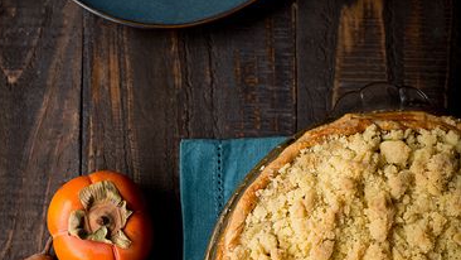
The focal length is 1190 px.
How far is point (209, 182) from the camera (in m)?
0.77
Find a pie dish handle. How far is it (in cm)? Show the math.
Location: (381, 99)
Endpoints: (334, 102), (427, 95)
Apparent size = sqrt((427 - 334)**2 + (102 - 95)**2) = 93 px
Actual size ~ 6.0 cm
Distance = focal length * actual size / apparent size = 1190 * 6.0 / 93 = 76.8 cm
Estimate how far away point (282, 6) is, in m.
0.79
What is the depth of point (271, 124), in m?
0.79
